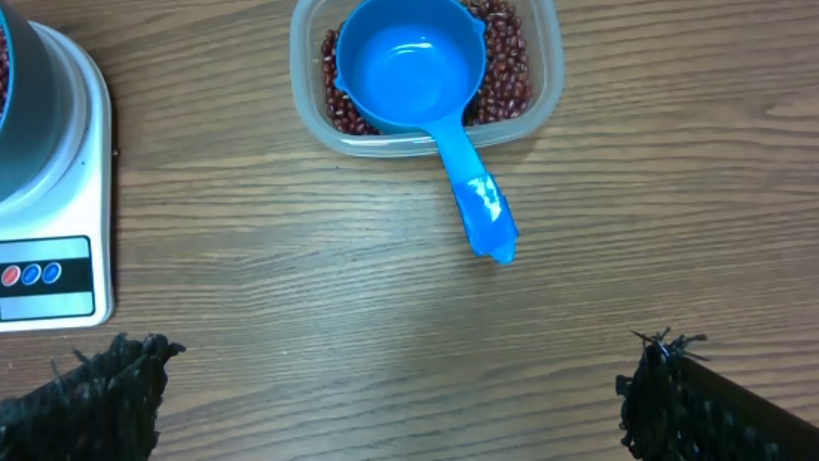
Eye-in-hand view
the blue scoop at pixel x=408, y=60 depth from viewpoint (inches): 12.9
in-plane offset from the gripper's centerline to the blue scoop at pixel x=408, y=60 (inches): right 0.1, up 0.6
